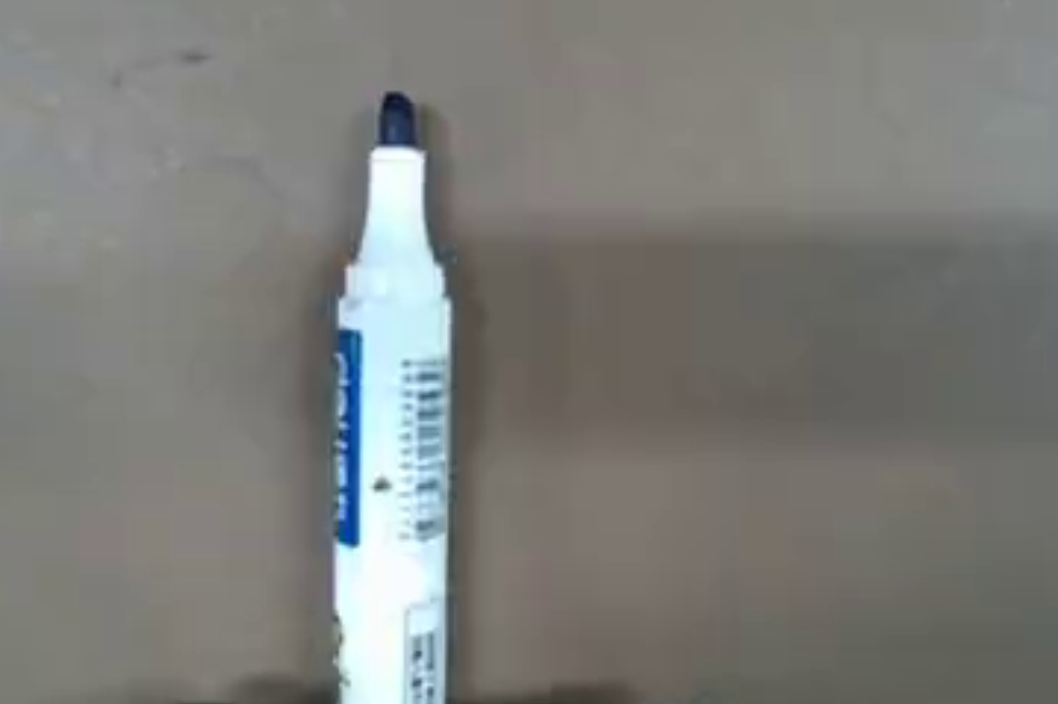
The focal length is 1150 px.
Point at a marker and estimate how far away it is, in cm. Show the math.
Location: (396, 310)
Edge pixels: (333, 585), (442, 586)
Apparent span = sqrt((442 - 333)^2 + (586 - 585)^2) = 109 px
Real span: about 1.3 cm
Distance from the camera = focal length * real span / apparent span = 1150 * 1.3 / 109 = 13.7 cm
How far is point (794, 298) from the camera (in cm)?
15.6
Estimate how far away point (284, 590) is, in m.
0.159
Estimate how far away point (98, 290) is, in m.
0.154
